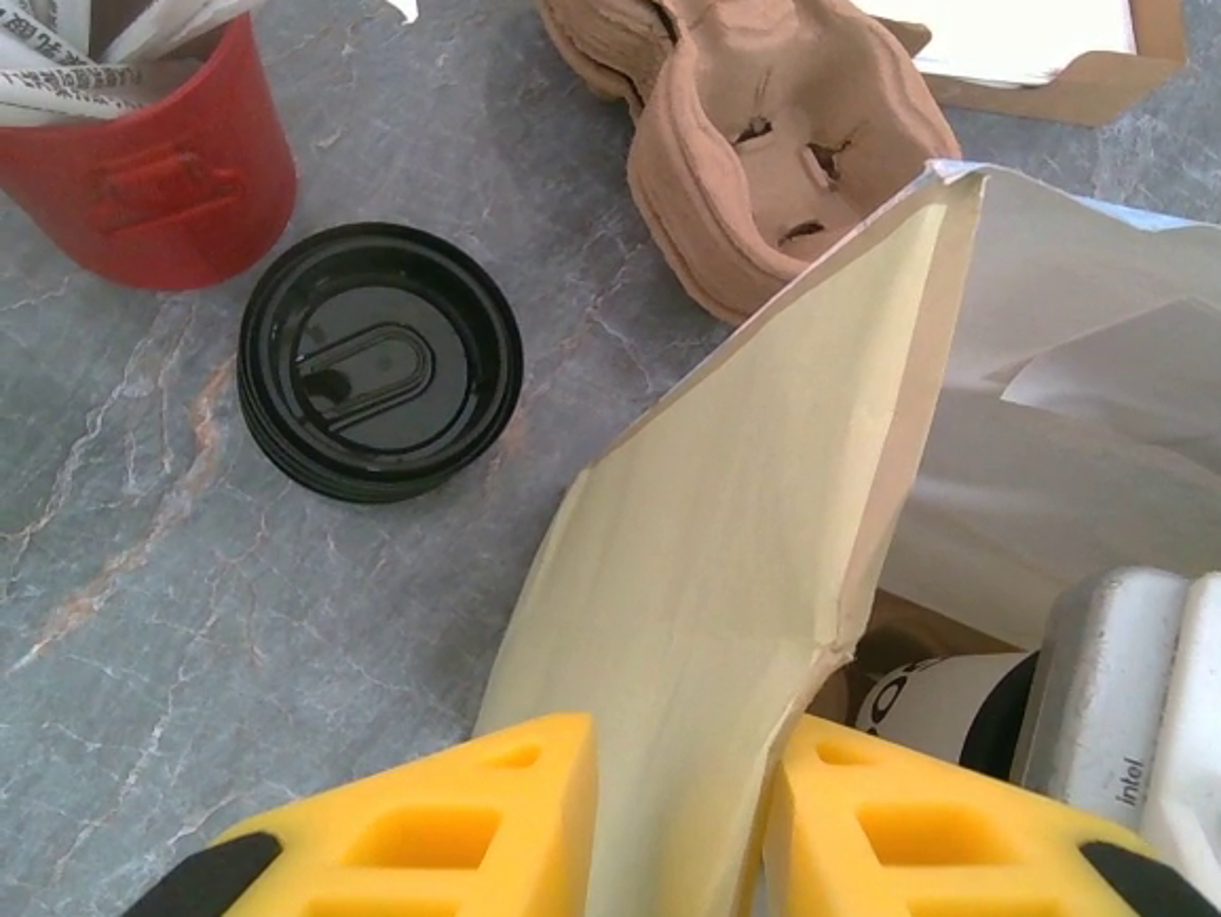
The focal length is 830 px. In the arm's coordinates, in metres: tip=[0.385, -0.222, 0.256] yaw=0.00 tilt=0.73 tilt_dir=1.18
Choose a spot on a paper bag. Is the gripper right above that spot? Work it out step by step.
Paper bag: at (740, 525)
Going straight down, the gripper lands at: (676, 748)
Offset right in the image ≈ 0.010 m
Offset up in the image ≈ 0.026 m
Image right, in the arm's axes = (cos(yaw), sin(yaw)) = (cos(0.00), sin(0.00)) = (1.000, 0.000)
Image up, in the arm's axes = (-sin(yaw), cos(yaw)) = (0.000, 1.000)
Move = offset right * image right + offset up * image up = 0.010 * (1.000, 0.000) + 0.026 * (0.000, 1.000) = (0.010, 0.026) m
Target = tip + move = (0.385, -0.222) + (0.010, 0.026) = (0.395, -0.196) m
Distance to move = sqrt(0.010^2 + 0.026^2) = 0.028 m
Lined up (within 0.02 m)? 0.028 >= 0.02, so no
